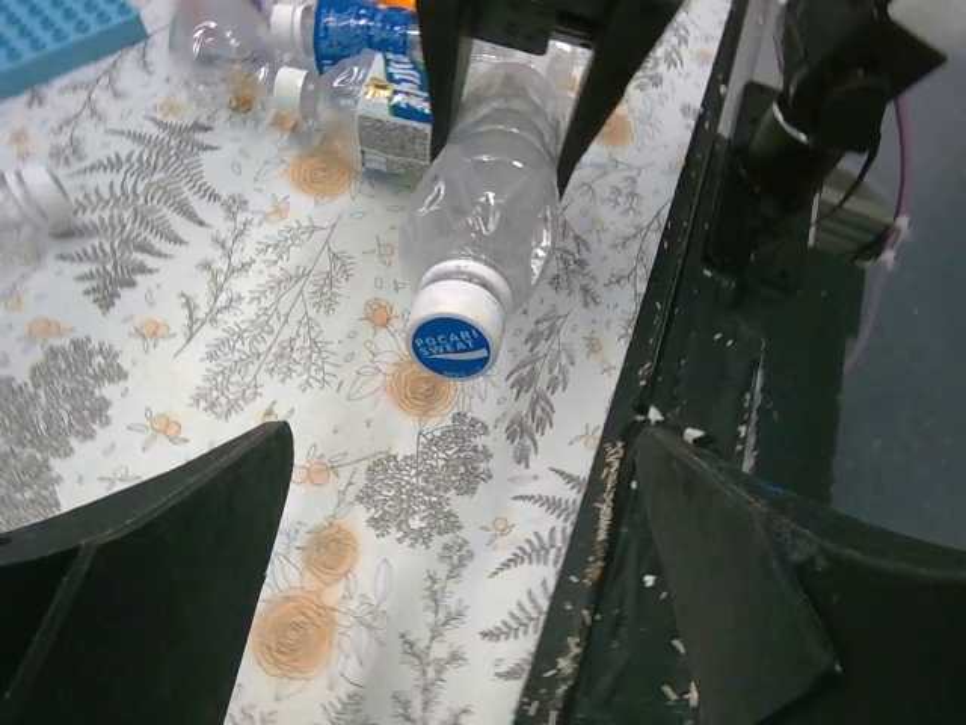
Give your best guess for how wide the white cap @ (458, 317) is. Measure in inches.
1.1
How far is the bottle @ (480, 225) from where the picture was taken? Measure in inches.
7.9
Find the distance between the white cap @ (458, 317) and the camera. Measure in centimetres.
17.5
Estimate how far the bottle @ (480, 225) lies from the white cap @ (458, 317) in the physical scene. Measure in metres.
0.043
